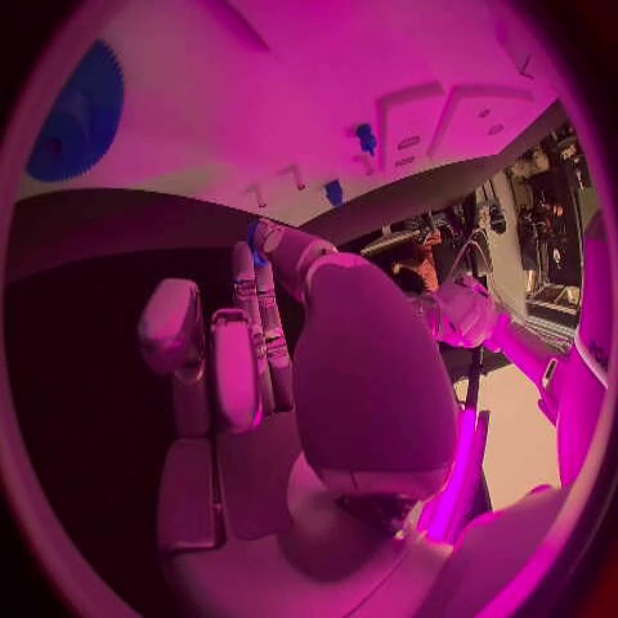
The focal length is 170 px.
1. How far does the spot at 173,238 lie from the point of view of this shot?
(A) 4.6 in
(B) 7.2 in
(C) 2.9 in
B
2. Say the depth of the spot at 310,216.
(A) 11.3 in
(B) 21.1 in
A
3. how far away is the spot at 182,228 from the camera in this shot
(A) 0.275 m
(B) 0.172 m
B
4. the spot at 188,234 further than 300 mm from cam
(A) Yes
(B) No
B
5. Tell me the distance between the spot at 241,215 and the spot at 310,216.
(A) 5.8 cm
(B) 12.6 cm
B
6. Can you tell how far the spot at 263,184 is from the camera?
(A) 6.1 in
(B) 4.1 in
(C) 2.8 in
A
